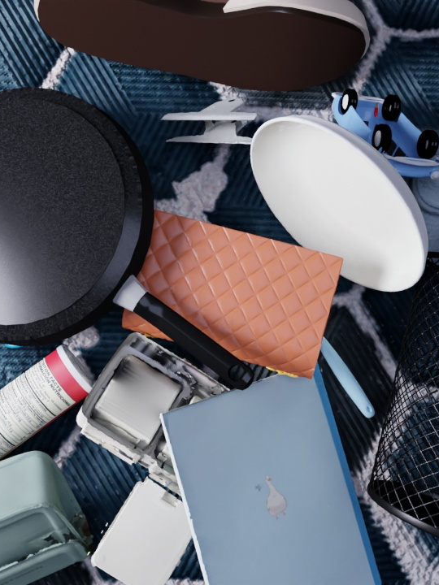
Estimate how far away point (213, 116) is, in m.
0.652
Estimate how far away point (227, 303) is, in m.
0.634
